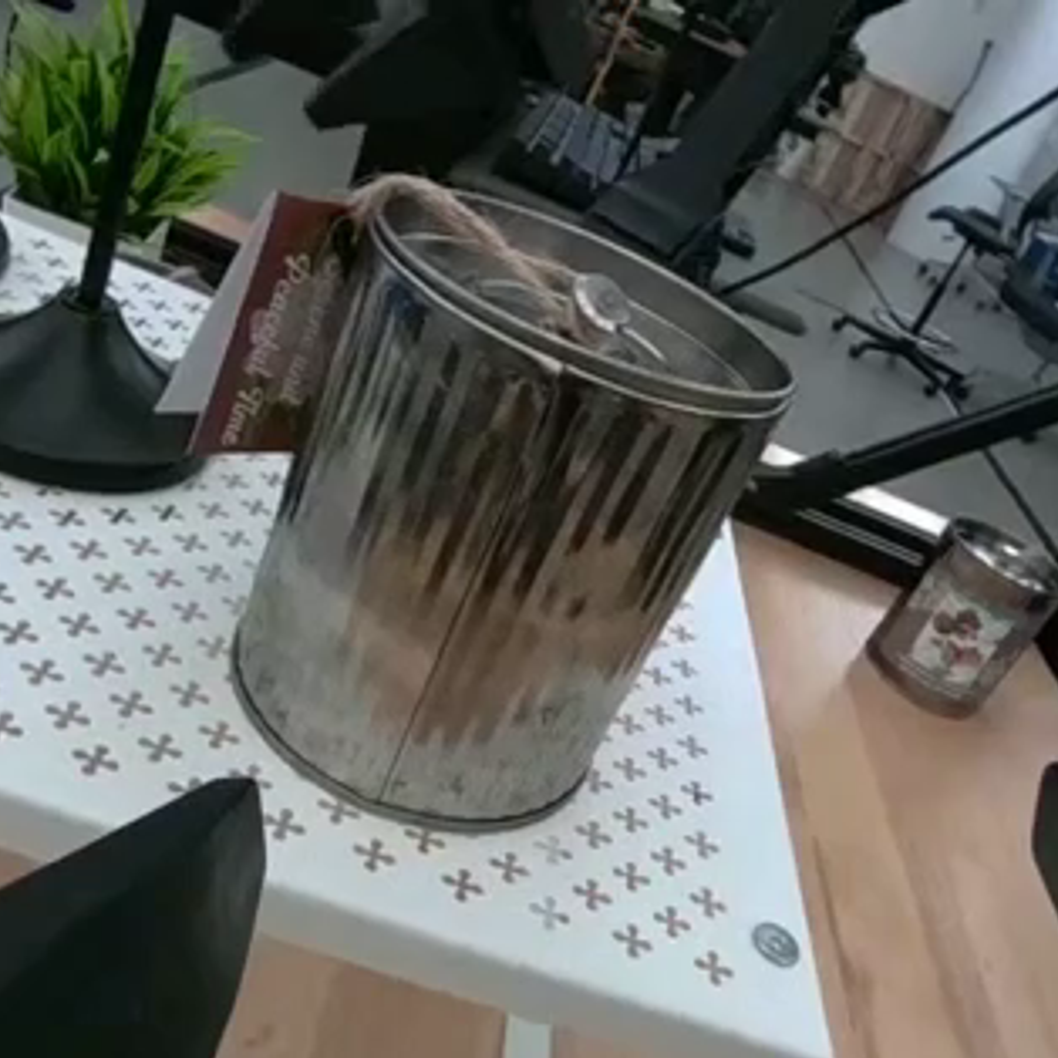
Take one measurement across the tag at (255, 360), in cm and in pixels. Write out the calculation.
Real span: about 5.0 cm
Opposite edges: (213, 451), (330, 201)
Apparent span = sqrt((330 - 213)^2 + (451 - 201)^2) = 276 px
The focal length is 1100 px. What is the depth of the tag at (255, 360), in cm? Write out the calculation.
Distance from the camera = focal length * real span / apparent span = 1100 * 5.0 / 276 = 19.9 cm
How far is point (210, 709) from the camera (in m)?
0.198
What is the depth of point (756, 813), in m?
0.239
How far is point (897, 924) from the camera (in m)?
0.457
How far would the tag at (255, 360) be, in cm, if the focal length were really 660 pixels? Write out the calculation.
Distance from the camera = focal length * real span / apparent span = 660 * 5.0 / 276 = 12.0 cm
